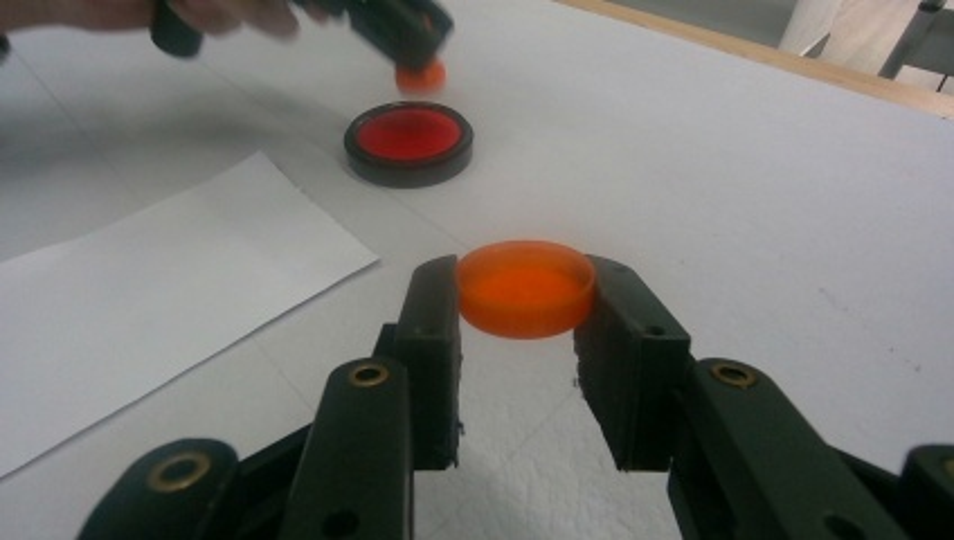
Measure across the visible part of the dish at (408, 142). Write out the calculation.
True size: about 6.6 cm
Edge pixels: (345, 144), (471, 144)
Size in pixels = 471 - 345 = 126 px
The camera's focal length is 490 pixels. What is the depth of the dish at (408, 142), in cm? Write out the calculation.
Distance = focal length * true size / size in pixels = 490 * 6.6 / 126 = 25.7 cm
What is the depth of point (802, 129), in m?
0.29
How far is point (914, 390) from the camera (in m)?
0.17
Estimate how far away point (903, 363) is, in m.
0.17
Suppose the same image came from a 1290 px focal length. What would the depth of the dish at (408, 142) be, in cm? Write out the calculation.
Distance = focal length * true size / size in pixels = 1290 * 6.6 / 126 = 67.6 cm
